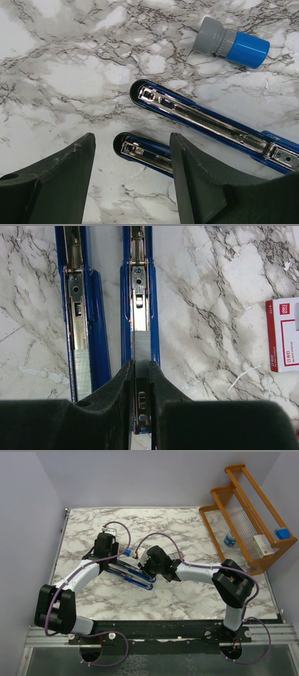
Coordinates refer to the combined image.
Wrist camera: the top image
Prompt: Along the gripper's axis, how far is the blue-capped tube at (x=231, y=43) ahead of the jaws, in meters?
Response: 0.086 meters

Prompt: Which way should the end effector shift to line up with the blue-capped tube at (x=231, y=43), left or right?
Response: right

